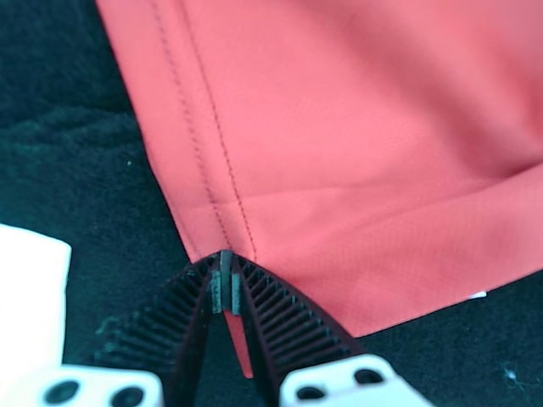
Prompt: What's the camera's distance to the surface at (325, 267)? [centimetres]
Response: 13.8

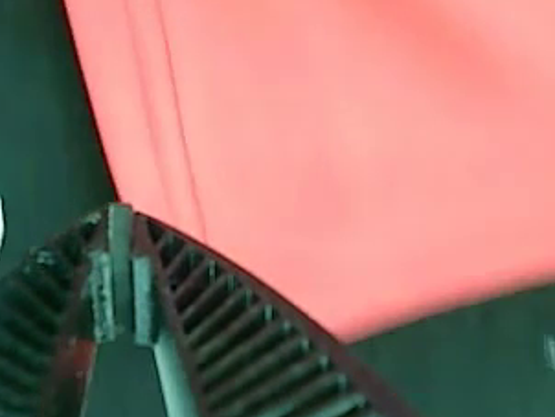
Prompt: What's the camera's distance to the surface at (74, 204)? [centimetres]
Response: 21.0

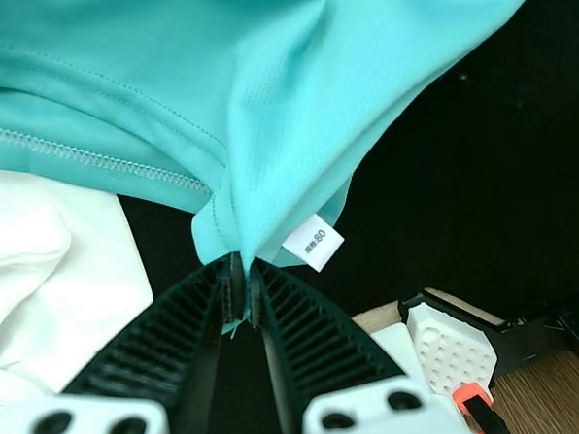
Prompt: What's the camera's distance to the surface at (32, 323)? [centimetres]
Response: 23.9

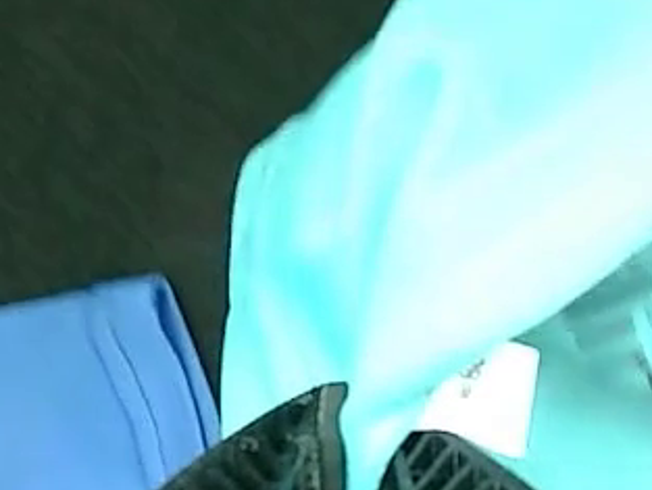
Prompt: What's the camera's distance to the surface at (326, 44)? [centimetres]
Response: 19.9

